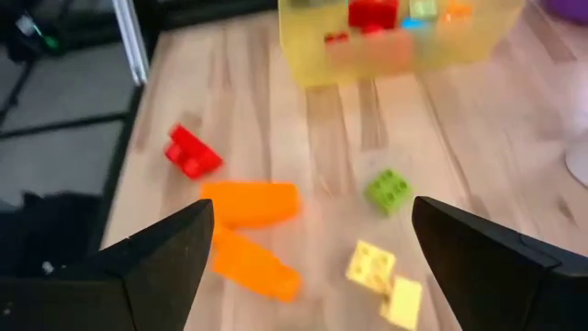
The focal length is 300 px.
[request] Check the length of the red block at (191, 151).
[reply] 6.3cm
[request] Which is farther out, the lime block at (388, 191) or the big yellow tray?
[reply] the big yellow tray
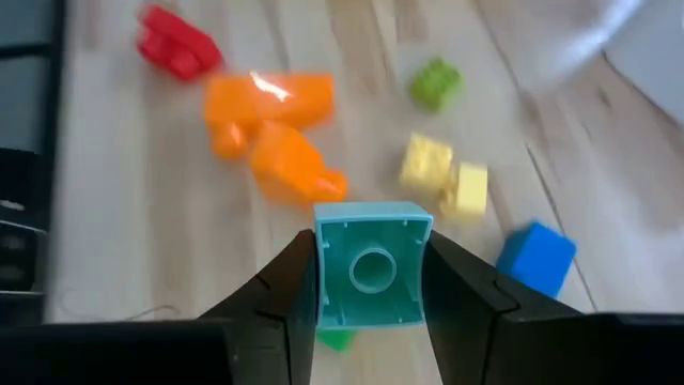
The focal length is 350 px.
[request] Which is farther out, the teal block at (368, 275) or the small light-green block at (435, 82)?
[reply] the small light-green block
